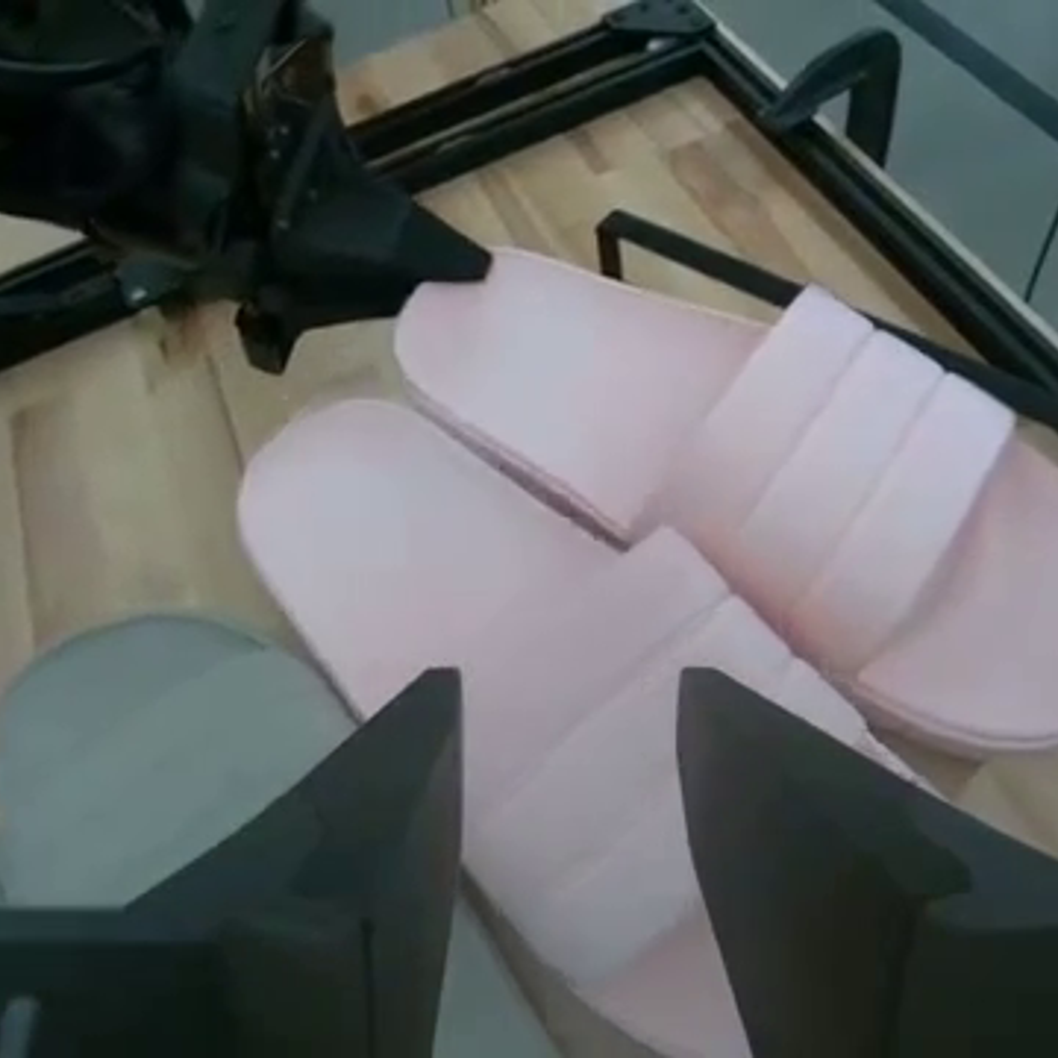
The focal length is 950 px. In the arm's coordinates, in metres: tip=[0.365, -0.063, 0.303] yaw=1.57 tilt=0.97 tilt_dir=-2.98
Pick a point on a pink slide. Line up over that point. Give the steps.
Pink slide: at (783, 439)
Going straight down, the gripper lands at: (667, 925)
Error right in the picture: about 0.043 m
Error up in the picture: about 0.116 m
Picture right, in the arm's axes = (cos(yaw), sin(yaw)) = (cos(1.57), sin(1.57)) = (0.001, 1.000)
Picture up, in the arm's axes = (-sin(yaw), cos(yaw)) = (-1.000, 0.001)
Move = error right * picture right + error up * picture up = 0.043 * (0.001, 1.000) + 0.116 * (-1.000, 0.001) = (-0.116, 0.043) m
Goal = tip + move = (0.365, -0.063) + (-0.116, 0.043) = (0.249, -0.020) m
Length of the move = sqrt((-0.116)^2 + 0.043^2) = 0.124 m
Lined up before the move (within 0.02 m)? 0.124 >= 0.02, so no
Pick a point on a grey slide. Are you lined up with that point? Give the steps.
Grey slide: at (168, 721)
Going straight down, the gripper lands at: (667, 925)
Error right in the picture: about -0.135 m
Error up in the picture: about 0.062 m
Picture right, in the arm's axes = (cos(yaw), sin(yaw)) = (cos(1.57), sin(1.57)) = (0.001, 1.000)
Picture up, in the arm's axes = (-sin(yaw), cos(yaw)) = (-1.000, 0.001)
Move = error right * picture right + error up * picture up = -0.135 * (0.001, 1.000) + 0.062 * (-1.000, 0.001) = (-0.062, -0.135) m
Goal = tip + move = (0.365, -0.063) + (-0.062, -0.135) = (0.303, -0.198) m
Length of the move = sqrt((-0.062)^2 + (-0.135)^2) = 0.149 m
Lined up (within 0.02 m)? 0.149 >= 0.02, so no
